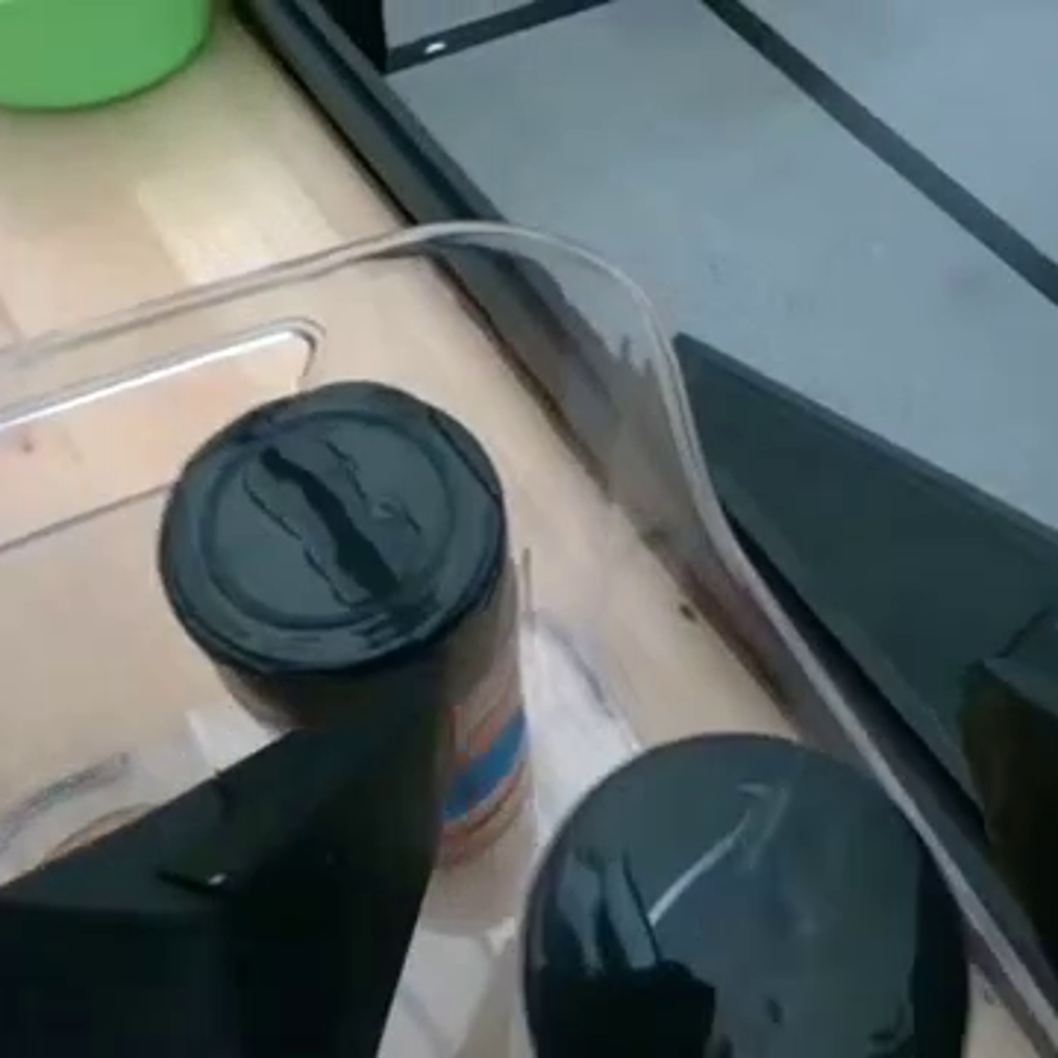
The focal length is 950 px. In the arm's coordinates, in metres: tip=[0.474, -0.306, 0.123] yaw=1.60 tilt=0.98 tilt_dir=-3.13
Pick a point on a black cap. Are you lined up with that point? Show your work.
Black cap: pixel (330, 545)
Going straight down, the gripper lands at: (645, 927)
Error right in the image ≈ -0.045 m
Error up in the image ≈ 0.016 m
Image right, in the arm's axes = (cos(yaw), sin(yaw)) = (cos(1.60), sin(1.60)) = (-0.029, 1.000)
Image up, in the arm's axes = (-sin(yaw), cos(yaw)) = (-1.000, -0.029)
Move = error right × image right + error up × image up = -0.045 × (-0.029, 1.000) + 0.016 × (-1.000, -0.029) = (-0.015, -0.045) m
Target = tip + move = (0.474, -0.306) + (-0.015, -0.045) = (0.459, -0.351) m
Distance to move = √((-0.015)² + (-0.045)²) = 0.047 m
Lined up (within 0.02 m)? 0.047 ≥ 0.02, so no
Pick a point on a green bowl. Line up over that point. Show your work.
Green bowl: pixel (30, 54)
Going straight down, the gripper lands at: (645, 927)
Error right in the image ≈ -0.193 m
Error up in the image ≈ 0.245 m
Image right, in the arm's axes = (cos(yaw), sin(yaw)) = (cos(1.60), sin(1.60)) = (-0.029, 1.000)
Image up, in the arm's axes = (-sin(yaw), cos(yaw)) = (-1.000, -0.029)
Move = error right × image right + error up × image up = -0.193 × (-0.029, 1.000) + 0.245 × (-1.000, -0.029) = (-0.239, -0.200) m
Target = tip + move = (0.474, -0.306) + (-0.239, -0.200) = (0.235, -0.506) m
Distance to move = √((-0.239)² + (-0.200)²) = 0.312 m
Lined up to begin with (within 0.02 m)? 0.312 ≥ 0.02, so no
